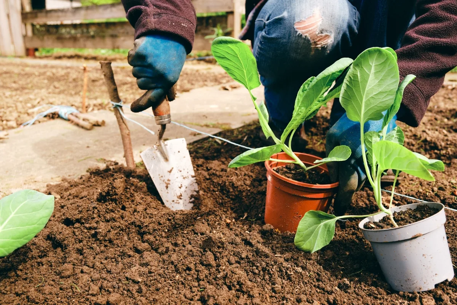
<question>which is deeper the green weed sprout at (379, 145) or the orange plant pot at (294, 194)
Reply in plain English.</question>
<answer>The orange plant pot is the farther one.</answer>
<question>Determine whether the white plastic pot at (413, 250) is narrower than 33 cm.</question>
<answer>Yes.</answer>
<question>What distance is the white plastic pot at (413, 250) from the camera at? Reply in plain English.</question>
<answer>It's 59.8 cm away.</answer>
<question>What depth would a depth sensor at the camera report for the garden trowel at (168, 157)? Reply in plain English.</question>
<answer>Depth: 87.6 cm.</answer>
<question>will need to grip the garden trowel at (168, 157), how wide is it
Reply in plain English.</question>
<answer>roughly 8.9 cm</answer>
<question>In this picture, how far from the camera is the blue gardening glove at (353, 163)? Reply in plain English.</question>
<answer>68.9 cm or so.</answer>
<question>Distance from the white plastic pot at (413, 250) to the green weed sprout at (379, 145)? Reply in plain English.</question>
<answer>roughly 15.4 cm</answer>
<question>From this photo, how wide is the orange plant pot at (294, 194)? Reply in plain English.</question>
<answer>About 12.2 cm.</answer>
